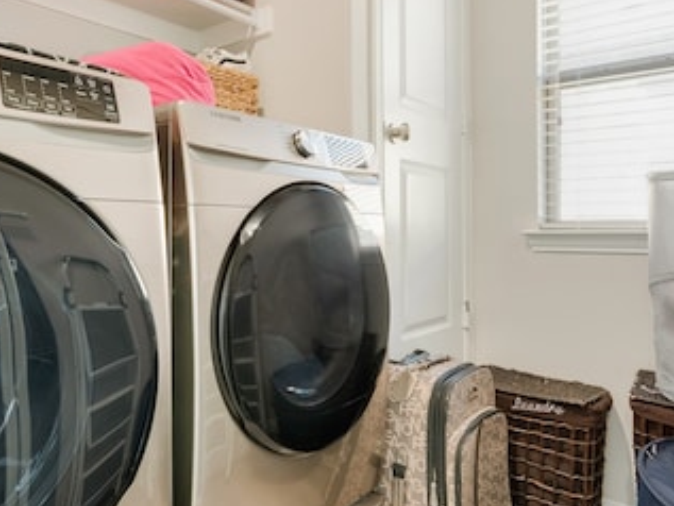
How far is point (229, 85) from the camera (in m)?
1.538
